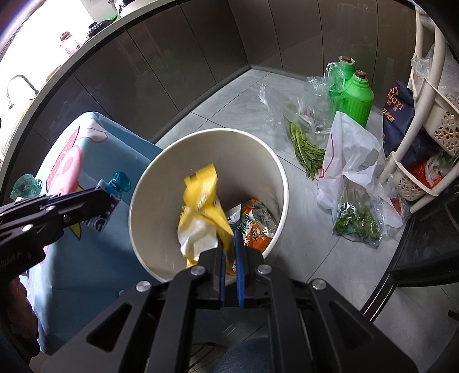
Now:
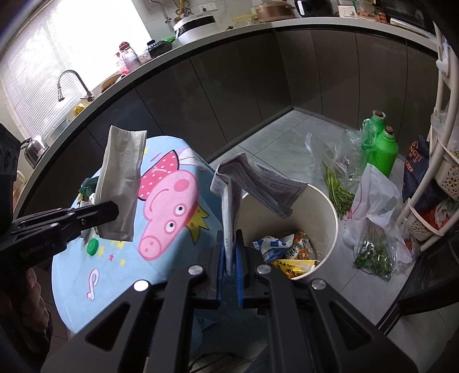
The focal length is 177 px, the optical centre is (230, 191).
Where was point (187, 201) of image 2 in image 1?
[66, 184]
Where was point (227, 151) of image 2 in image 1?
[180, 120]
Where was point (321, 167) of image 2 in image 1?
[282, 122]
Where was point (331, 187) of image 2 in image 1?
[296, 143]
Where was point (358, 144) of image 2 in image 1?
[323, 90]
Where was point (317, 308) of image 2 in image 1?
on the gripper
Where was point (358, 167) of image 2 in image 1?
[326, 119]
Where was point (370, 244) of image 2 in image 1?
[351, 206]
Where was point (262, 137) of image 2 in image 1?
[217, 100]
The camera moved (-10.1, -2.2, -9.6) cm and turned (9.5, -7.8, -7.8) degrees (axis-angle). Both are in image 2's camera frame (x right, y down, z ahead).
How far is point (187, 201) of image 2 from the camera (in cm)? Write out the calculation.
Same point in image 1: (66, 184)
Lens distortion: too large to triangulate
Estimated depth ≈ 25.4 cm
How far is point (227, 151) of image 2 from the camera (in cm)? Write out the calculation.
Same point in image 1: (180, 120)
Lens distortion: too large to triangulate
Estimated depth ≈ 126.8 cm
